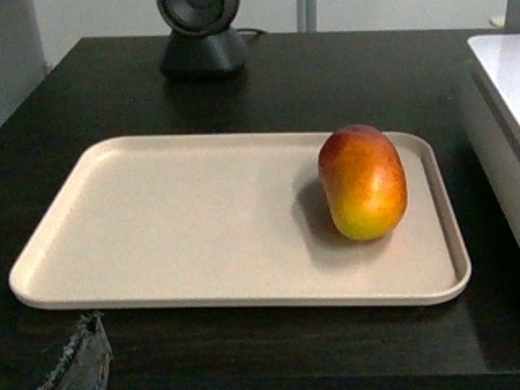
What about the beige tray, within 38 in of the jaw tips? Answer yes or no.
Yes
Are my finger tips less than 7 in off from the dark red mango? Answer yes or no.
No
